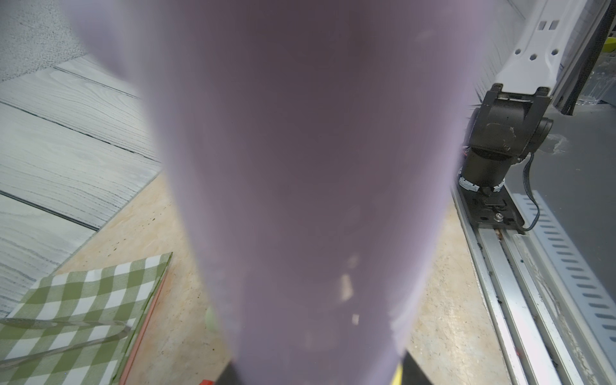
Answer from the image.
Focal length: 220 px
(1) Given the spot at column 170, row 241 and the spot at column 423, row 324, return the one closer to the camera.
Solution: spot at column 423, row 324
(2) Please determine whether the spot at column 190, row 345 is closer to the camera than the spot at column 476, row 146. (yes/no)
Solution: Yes
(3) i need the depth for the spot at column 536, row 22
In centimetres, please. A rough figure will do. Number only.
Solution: 25
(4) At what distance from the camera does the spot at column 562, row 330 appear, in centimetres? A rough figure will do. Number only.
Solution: 23
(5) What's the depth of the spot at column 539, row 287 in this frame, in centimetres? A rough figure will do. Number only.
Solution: 27
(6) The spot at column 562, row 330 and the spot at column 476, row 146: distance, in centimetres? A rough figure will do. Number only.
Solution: 23
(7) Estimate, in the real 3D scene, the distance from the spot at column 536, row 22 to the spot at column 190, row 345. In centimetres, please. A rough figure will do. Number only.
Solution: 55
